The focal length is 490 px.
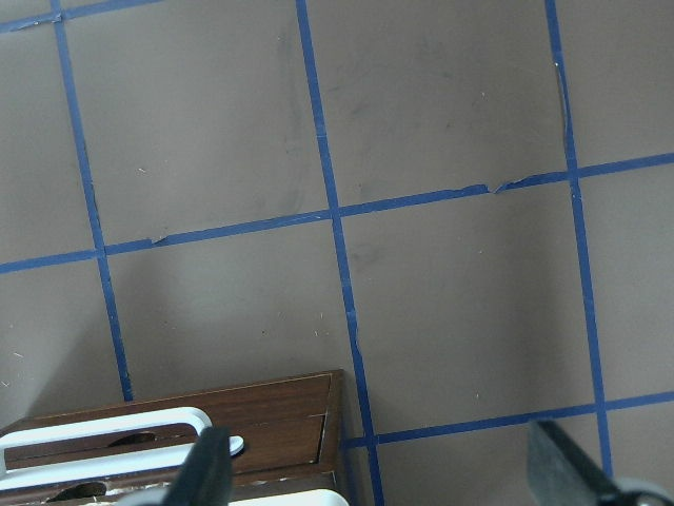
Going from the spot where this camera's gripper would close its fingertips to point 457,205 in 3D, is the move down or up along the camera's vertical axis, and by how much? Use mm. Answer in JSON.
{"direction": "up", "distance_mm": 107}

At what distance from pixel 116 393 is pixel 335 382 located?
23.5 cm

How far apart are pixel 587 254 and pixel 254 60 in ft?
1.245

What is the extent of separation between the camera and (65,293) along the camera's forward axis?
505 mm

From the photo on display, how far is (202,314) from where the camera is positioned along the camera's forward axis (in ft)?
1.644

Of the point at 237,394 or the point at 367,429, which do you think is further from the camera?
the point at 367,429

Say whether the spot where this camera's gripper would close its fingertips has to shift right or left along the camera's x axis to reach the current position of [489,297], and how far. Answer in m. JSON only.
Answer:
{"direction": "right", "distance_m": 0.139}

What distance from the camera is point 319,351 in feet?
1.639

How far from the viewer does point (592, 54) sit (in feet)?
1.535

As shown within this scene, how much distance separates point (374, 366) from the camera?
1.637 feet

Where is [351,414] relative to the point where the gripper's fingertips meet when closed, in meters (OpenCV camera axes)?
(0.001, 0.107, 0.343)

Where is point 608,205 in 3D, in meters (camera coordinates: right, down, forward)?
(0.265, -0.049, 0.479)

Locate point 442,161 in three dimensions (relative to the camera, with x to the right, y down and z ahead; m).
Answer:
(0.103, -0.091, 0.481)

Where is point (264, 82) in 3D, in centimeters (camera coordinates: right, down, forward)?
(-7.2, -16.9, 48.0)

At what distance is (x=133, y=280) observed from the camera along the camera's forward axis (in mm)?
501

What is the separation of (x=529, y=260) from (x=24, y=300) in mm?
518

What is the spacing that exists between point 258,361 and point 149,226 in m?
0.177

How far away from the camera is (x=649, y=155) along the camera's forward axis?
47.4 centimetres

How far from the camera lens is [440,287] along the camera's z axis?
491mm

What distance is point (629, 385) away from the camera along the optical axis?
1.615ft

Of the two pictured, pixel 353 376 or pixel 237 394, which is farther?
pixel 353 376

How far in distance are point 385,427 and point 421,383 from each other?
0.059 meters

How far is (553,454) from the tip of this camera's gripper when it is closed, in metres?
0.055

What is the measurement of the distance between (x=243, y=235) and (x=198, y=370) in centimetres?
14.8
